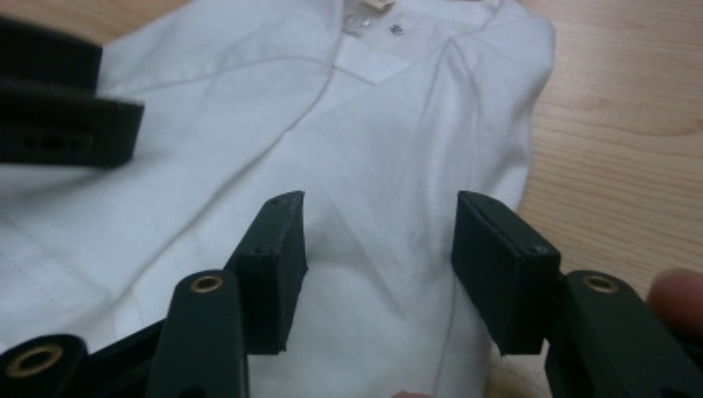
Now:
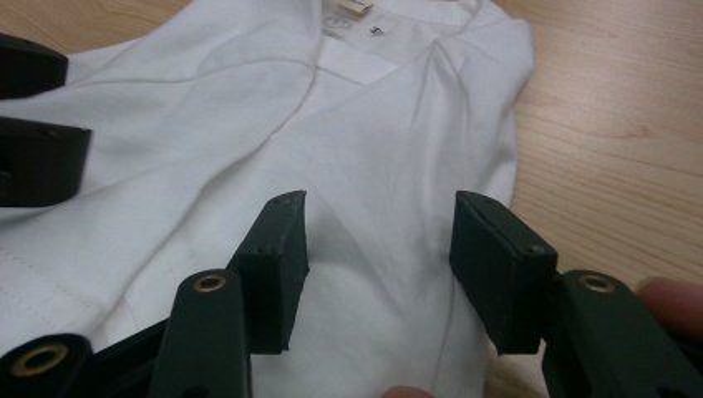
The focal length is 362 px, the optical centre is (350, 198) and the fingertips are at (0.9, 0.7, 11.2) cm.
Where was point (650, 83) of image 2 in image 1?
[691, 72]
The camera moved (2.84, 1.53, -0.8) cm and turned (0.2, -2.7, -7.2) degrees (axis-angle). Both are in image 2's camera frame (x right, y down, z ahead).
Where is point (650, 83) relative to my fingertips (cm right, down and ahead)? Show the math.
In image 1: (691, 72)
Lens distortion: small
With the camera's turn undone = (691, 72) rotated by (-0.2, 2.7, 7.2) degrees = (738, 114)
Shift in x = 738 - 650 = 88 px
Pixels from centre = 738 - 350 = 388 px
Depth = (focal length * move right - pixels from centre * move ahead) / shift = (362 * 2.84 - 388 * (-0.8)) / 88 = (1028.08 - (-310.4)) / 88 = 1338.48 / 88 = 15.2 cm
Right of the camera = (x - centre x) * depth / focal length = (650 - 350) * 15.2 / 362 = 12.6 cm
Down from the camera = (y - centre y) * depth / focal length = (83 - 198) * 15.2 / 362 = -4.8 cm
Offset = (right, down, depth) - fingertips = (12.6, -4.8, 15.2) - (0.9, 0.7, 11.2) = (11.7, -5.5, 4.0) cm
Is that point where the fingertips would close? no
